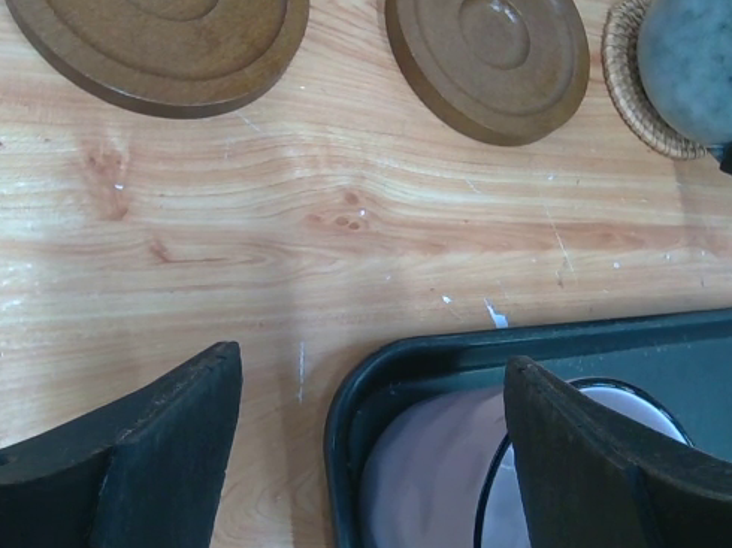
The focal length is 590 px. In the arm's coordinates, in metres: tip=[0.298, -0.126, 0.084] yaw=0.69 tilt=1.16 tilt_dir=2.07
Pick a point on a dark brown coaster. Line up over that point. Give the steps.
Dark brown coaster: pixel (171, 21)
Going straight down, the gripper lands at: (291, 385)
Offset right in the picture ≈ -0.058 m
Offset up in the picture ≈ 0.127 m
Picture right, in the arm's axes = (cos(yaw), sin(yaw)) = (cos(0.69), sin(0.69)) = (0.771, 0.637)
Picture up, in the arm's axes = (-sin(yaw), cos(yaw)) = (-0.637, 0.771)
Move = offset right * picture right + offset up * picture up = -0.058 * (0.771, 0.637) + 0.127 * (-0.637, 0.771) = (-0.126, 0.061) m
Goal = tip + move = (0.298, -0.126) + (-0.126, 0.061) = (0.172, -0.065) m
Length of the move = sqrt((-0.126)^2 + 0.061^2) = 0.140 m
Already lined up (within 0.02 m)? 0.140 >= 0.02, so no
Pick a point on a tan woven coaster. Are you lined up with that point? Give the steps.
Tan woven coaster: pixel (625, 18)
Going straight down, the gripper lands at: (291, 385)
Offset right in the picture ≈ 0.173 m
Offset up in the picture ≈ 0.211 m
Picture right, in the arm's axes = (cos(yaw), sin(yaw)) = (cos(0.69), sin(0.69)) = (0.771, 0.637)
Picture up, in the arm's axes = (-sin(yaw), cos(yaw)) = (-0.637, 0.771)
Move = offset right * picture right + offset up * picture up = 0.173 * (0.771, 0.637) + 0.211 * (-0.637, 0.771) = (-0.001, 0.273) m
Goal = tip + move = (0.298, -0.126) + (-0.001, 0.273) = (0.297, 0.147) m
Length of the move = sqrt((-0.001)^2 + 0.273^2) = 0.273 m
Lined up (within 0.02 m)? 0.273 >= 0.02, so no
